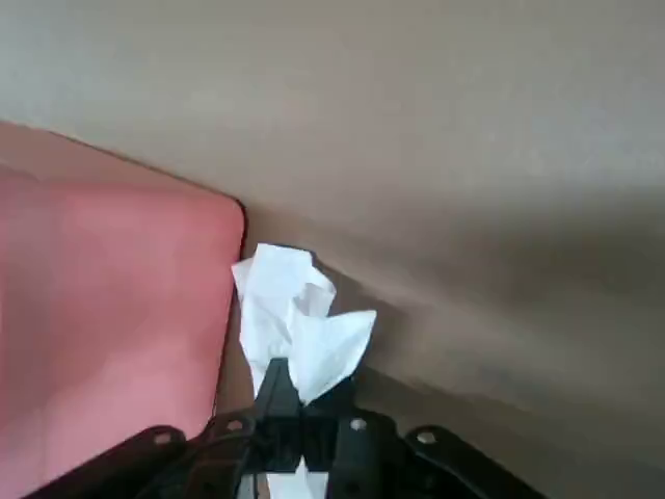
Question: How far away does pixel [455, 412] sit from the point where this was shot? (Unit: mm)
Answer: Its depth is about 148 millimetres.

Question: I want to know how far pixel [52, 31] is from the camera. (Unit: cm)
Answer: 27.0 centimetres, roughly.

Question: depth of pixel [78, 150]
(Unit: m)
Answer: It's 0.214 metres away.

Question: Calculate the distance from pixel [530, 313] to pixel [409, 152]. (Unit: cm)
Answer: approx 6.9 centimetres

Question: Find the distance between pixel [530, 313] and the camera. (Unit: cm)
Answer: Close to 13.1 centimetres.

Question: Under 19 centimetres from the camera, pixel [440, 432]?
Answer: yes

